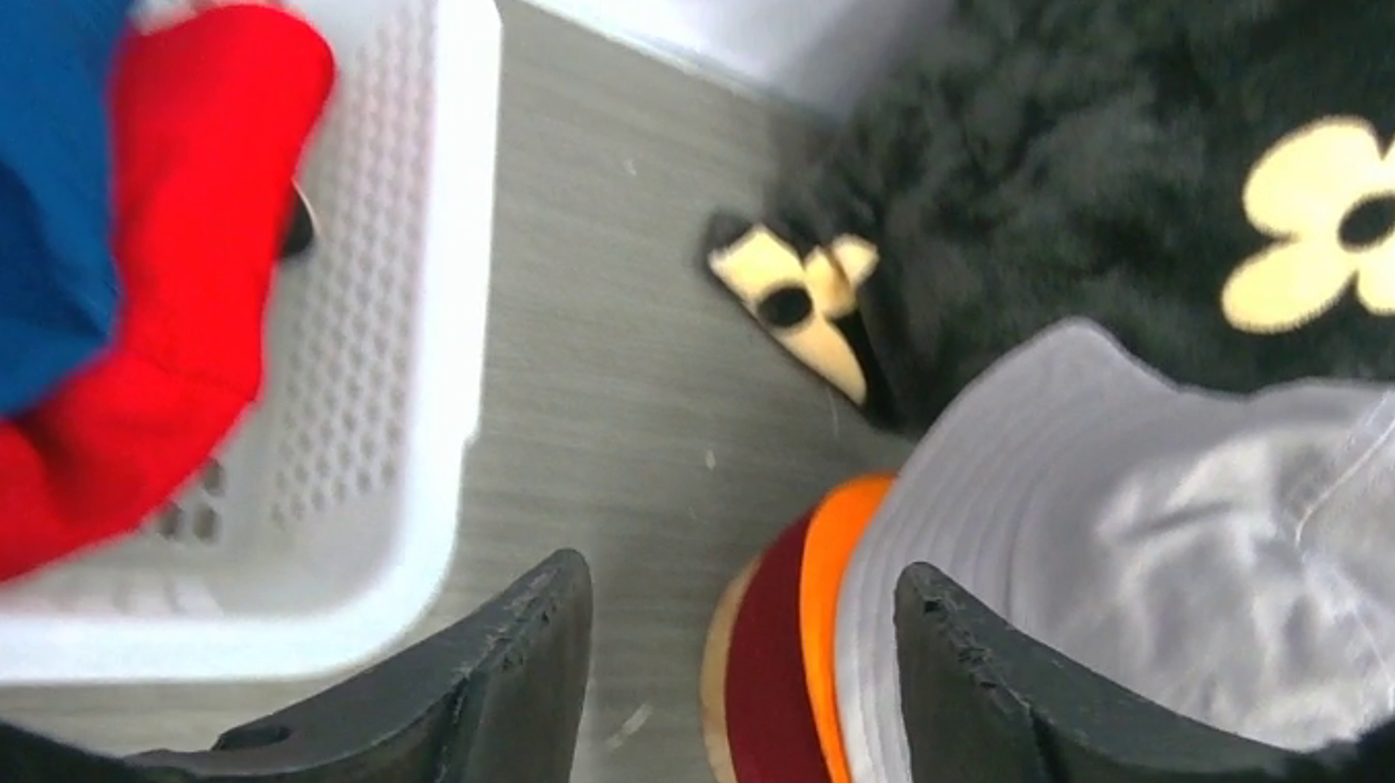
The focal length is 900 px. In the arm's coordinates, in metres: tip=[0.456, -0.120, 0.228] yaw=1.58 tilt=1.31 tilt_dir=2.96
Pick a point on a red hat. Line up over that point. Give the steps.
Red hat: at (32, 486)
Spot straight below the gripper: (398, 707)
Gap right in the picture ≈ -0.108 m
Gap up in the picture ≈ 0.033 m
Picture right, in the arm's axes = (cos(yaw), sin(yaw)) = (cos(1.58), sin(1.58)) = (-0.009, 1.000)
Picture up, in the arm's axes = (-sin(yaw), cos(yaw)) = (-1.000, -0.009)
Move = gap right × picture right + gap up × picture up = -0.108 × (-0.009, 1.000) + 0.033 × (-1.000, -0.009) = (-0.032, -0.108) m
Goal = tip + move = (0.456, -0.120) + (-0.032, -0.108) = (0.424, -0.228) m
Length of the move = √((-0.032)² + (-0.108)²) = 0.113 m
Already lined up (within 0.02 m)? 0.113 ≥ 0.02, so no
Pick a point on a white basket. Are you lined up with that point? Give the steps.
White basket: at (273, 581)
Spot straight below the gripper: (398, 707)
Gap right in the picture ≈ -0.053 m
Gap up in the picture ≈ 0.022 m
Picture right, in the arm's axes = (cos(yaw), sin(yaw)) = (cos(1.58), sin(1.58)) = (-0.009, 1.000)
Picture up, in the arm's axes = (-sin(yaw), cos(yaw)) = (-1.000, -0.009)
Move = gap right × picture right + gap up × picture up = -0.053 × (-0.009, 1.000) + 0.022 × (-1.000, -0.009) = (-0.022, -0.053) m
Goal = tip + move = (0.456, -0.120) + (-0.022, -0.053) = (0.434, -0.173) m
Length of the move = √((-0.022)² + (-0.053)²) = 0.057 m
Lined up (within 0.02 m)? 0.057 ≥ 0.02, so no
